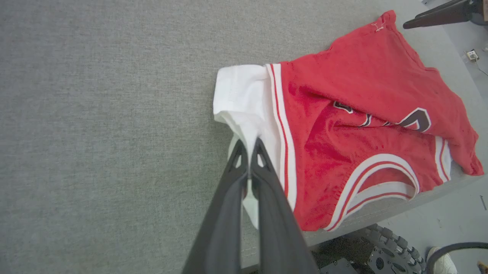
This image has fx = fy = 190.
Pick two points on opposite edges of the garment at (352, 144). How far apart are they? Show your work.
True span ≈ 18.6 cm
Opposite edges: (318, 53), (373, 200)
Span in pixels = √((373 - 318)² + (200 - 53)²) = 157 px
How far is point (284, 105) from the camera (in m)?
0.175
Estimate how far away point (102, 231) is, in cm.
12.7
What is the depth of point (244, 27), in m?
0.196
